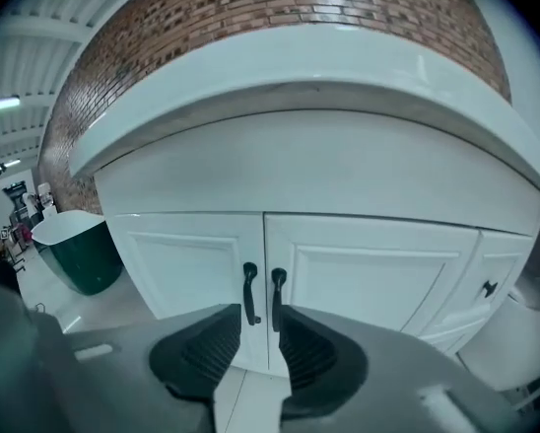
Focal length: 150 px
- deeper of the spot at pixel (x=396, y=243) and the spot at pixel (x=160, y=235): The spot at pixel (x=160, y=235).
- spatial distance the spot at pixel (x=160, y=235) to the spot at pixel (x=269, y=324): 22.4 centimetres.
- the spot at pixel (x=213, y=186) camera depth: 14.9 centimetres.
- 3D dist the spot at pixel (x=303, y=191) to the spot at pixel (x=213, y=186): 9.0 centimetres.
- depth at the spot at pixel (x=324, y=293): 16.9 centimetres.
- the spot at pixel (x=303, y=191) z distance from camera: 13.4 centimetres.
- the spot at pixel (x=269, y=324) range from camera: 20.9 centimetres.
